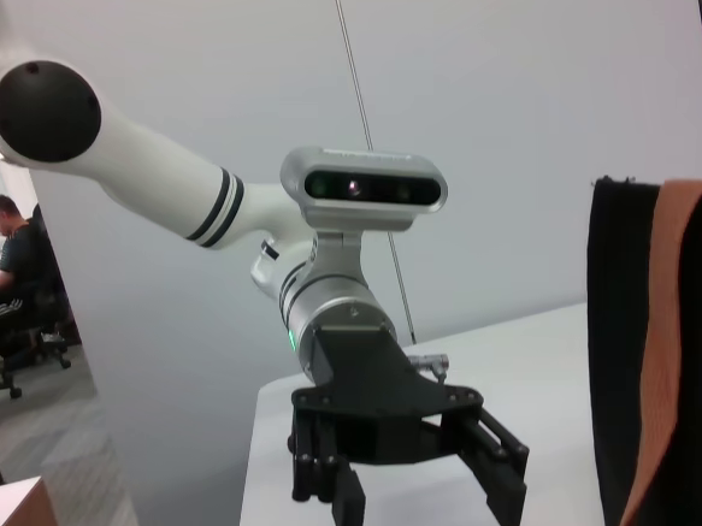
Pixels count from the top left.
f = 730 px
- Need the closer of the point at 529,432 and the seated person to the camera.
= point at 529,432
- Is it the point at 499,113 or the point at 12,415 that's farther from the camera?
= point at 12,415
